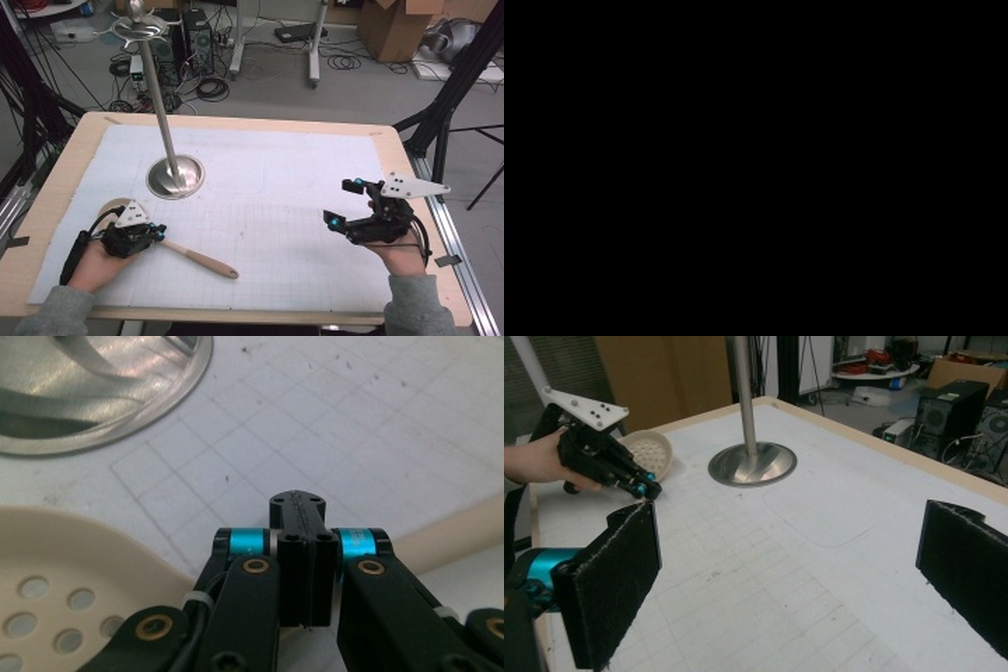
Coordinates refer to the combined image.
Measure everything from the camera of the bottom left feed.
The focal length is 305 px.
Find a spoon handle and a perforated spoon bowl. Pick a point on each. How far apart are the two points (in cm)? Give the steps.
Spoon handle: at (472, 525), depth ≈ 11.2 cm
Perforated spoon bowl: at (52, 567), depth ≈ 9.7 cm
Difference in the image plane ≈ 14.6 cm
Depth difference = 11.2 − 9.7 = 1.5 cm
Total distance = √(difference in the image plane² + depth difference²) = √(14.6² + 1.5²) = 14.7 cm
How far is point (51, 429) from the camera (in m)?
0.14
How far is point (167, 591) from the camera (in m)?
0.09
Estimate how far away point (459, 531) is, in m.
0.11
